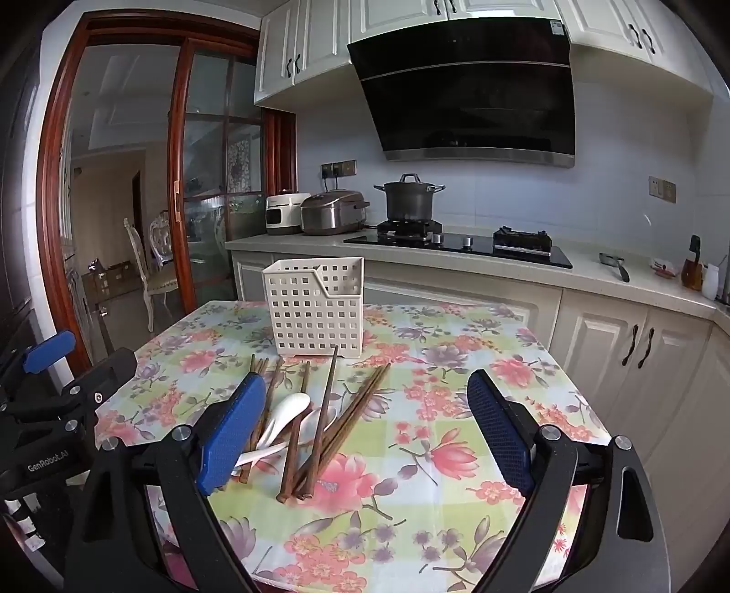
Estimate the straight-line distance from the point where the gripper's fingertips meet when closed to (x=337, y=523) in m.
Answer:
0.165

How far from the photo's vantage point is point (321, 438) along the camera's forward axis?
267 mm

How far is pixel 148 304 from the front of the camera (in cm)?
206.8

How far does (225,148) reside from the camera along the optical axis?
4.485 ft

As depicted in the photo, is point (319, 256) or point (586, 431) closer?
point (586, 431)

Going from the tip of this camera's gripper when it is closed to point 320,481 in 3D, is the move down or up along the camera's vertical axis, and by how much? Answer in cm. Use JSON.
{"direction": "down", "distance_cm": 13.7}

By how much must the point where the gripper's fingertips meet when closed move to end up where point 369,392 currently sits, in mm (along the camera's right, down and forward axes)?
(3, 83, 231)

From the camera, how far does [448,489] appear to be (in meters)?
0.214

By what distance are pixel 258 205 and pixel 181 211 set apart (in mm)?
601

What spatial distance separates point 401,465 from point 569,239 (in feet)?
4.100

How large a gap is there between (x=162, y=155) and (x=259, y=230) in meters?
3.697

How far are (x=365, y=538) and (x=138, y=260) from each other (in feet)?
9.110

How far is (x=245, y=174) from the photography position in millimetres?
1563

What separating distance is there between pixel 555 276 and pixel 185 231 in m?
1.629

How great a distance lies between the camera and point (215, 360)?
1.424 ft

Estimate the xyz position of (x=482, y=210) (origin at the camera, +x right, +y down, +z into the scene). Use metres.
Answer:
(0.543, -0.431, 1.202)

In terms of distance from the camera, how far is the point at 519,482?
0.061m

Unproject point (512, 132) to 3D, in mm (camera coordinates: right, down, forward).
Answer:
(593, -688, 886)

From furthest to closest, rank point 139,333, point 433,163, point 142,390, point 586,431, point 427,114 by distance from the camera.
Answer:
point 139,333 → point 433,163 → point 427,114 → point 142,390 → point 586,431

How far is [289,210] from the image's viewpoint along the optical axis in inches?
54.95

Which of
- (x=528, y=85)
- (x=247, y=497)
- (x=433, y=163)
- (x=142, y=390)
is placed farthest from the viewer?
(x=433, y=163)

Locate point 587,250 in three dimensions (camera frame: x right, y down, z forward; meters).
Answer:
(1.000, -0.232, 0.970)

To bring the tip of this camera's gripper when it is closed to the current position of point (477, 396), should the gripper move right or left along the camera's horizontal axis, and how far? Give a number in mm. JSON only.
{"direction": "right", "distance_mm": 44}

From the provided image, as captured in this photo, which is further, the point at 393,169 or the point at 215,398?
the point at 393,169

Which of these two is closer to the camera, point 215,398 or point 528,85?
point 215,398

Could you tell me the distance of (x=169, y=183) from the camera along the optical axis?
1.114 m

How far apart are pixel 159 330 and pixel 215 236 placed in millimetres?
1451
